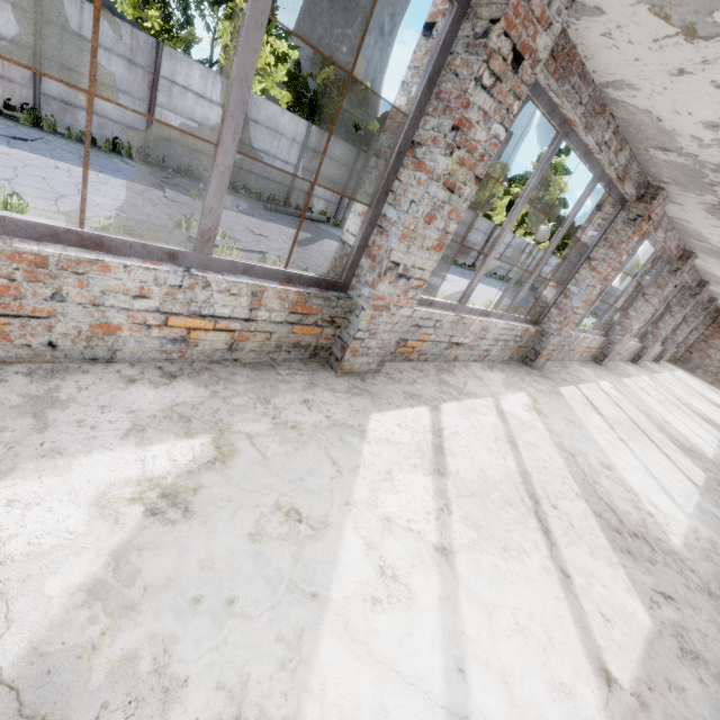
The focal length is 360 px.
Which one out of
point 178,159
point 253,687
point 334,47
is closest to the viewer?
point 253,687

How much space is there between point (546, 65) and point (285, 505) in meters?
3.83

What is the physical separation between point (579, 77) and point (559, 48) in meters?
0.47

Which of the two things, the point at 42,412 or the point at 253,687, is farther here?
the point at 42,412

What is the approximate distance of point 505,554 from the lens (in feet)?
7.75

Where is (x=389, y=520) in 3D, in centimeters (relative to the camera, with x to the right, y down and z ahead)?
(18, 98, 220)

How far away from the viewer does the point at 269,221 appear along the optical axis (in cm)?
1351

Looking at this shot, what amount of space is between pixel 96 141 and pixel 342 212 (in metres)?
11.0

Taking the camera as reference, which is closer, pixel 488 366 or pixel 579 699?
pixel 579 699

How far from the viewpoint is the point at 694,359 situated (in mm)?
18562

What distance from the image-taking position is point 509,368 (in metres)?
5.93

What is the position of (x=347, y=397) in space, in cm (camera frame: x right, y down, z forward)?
(-11, 33, 316)

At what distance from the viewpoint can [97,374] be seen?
222 cm

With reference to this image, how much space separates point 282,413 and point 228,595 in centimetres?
127

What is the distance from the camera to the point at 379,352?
3613 mm

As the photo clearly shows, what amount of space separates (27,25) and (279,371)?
15.0 meters

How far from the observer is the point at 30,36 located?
1048cm

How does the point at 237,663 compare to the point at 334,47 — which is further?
the point at 334,47

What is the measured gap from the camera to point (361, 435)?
279cm

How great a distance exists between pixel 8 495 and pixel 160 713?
1046 millimetres

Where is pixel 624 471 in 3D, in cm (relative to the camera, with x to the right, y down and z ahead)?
(317, 134, 430)

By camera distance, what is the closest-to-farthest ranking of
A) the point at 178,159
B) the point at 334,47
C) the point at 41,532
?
1. the point at 41,532
2. the point at 178,159
3. the point at 334,47

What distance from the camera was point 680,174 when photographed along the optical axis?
4.46m
